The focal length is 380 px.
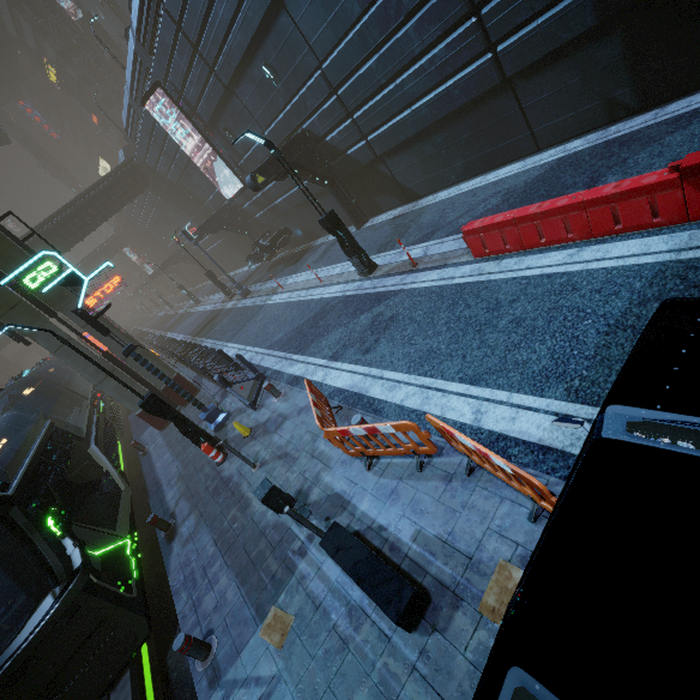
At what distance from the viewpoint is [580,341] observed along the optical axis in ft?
18.5

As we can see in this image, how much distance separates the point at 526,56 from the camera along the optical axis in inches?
382

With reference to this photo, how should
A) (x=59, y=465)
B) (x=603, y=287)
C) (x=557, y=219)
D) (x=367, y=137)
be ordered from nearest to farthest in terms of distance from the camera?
(x=603, y=287) < (x=557, y=219) < (x=59, y=465) < (x=367, y=137)

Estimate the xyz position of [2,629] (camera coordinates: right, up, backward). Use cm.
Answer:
(-572, -462, -652)

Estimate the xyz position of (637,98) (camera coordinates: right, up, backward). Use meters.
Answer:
(6.99, 6.11, -9.11)

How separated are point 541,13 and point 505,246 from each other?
5837 mm

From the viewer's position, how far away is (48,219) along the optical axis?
29.8m

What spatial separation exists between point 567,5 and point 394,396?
9.59 m

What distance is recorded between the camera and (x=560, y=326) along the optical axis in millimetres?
6112

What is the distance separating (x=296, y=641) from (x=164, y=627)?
551 cm

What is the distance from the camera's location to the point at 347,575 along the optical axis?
5.44 meters

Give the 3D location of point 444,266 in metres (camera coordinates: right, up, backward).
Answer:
(2.55, 2.25, -10.28)

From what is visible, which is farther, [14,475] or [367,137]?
[367,137]

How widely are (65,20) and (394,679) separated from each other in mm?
65722

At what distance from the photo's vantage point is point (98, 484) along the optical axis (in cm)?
1072

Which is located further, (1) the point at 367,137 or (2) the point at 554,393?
(1) the point at 367,137

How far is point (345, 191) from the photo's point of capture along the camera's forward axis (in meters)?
18.0

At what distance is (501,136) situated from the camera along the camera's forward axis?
11868 mm

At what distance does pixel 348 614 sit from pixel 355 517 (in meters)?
1.34

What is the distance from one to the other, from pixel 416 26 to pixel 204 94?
43.3 feet

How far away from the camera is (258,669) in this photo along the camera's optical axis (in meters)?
5.31

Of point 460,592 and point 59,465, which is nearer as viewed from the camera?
point 460,592

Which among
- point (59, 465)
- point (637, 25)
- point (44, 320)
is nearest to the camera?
point (637, 25)
